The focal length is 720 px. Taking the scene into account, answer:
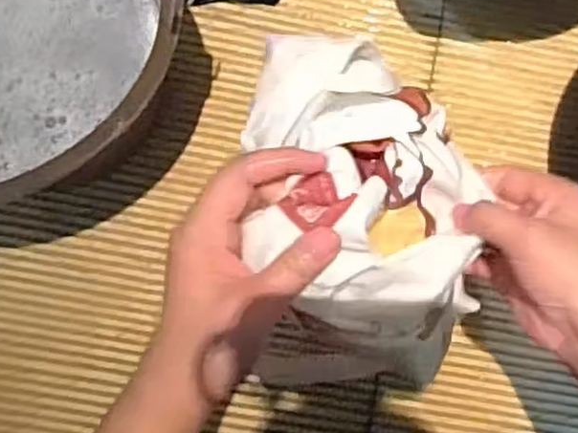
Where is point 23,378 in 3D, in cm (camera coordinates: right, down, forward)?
(-21.1, 13.0, 63.7)

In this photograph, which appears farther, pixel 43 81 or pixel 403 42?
pixel 403 42

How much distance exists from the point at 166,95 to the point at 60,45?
98mm

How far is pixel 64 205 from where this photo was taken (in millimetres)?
635

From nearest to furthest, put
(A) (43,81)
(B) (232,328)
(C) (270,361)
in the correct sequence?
(B) (232,328) → (A) (43,81) → (C) (270,361)

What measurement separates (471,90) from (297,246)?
0.331 metres

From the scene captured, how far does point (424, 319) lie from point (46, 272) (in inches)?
13.63

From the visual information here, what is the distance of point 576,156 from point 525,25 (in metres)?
0.130

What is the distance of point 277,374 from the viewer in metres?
0.619

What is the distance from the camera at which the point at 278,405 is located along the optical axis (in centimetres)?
62.3

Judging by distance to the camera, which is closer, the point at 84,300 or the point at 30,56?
the point at 30,56

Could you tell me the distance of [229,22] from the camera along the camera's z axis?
25.17 inches

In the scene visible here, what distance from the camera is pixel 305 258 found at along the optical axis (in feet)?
1.194

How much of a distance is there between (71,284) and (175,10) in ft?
0.917

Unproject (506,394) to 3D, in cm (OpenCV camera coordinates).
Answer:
(18.6, 15.3, 60.7)

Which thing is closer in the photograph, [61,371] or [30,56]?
[30,56]

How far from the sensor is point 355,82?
0.472 m

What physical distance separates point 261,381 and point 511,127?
0.309 m

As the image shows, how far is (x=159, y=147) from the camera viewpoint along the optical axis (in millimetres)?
639

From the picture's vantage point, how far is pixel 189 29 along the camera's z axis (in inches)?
25.02

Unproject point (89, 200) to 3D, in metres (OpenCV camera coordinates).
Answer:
(-0.163, -0.015, 0.637)

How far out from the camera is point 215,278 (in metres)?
0.362

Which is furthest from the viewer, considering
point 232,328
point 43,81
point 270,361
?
point 270,361
